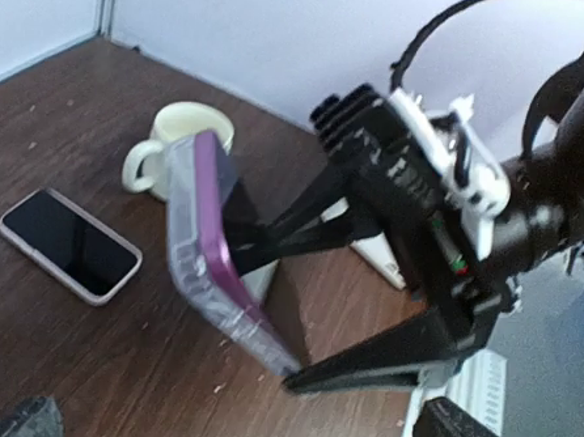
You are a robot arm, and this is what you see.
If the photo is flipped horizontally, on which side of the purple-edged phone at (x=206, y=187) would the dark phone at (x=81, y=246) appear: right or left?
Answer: right
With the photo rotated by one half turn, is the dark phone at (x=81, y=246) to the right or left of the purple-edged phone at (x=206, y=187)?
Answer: right
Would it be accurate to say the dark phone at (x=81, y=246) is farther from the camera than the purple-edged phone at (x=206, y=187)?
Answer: yes
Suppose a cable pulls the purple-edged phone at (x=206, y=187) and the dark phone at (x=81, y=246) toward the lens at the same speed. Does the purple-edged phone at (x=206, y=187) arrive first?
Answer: yes
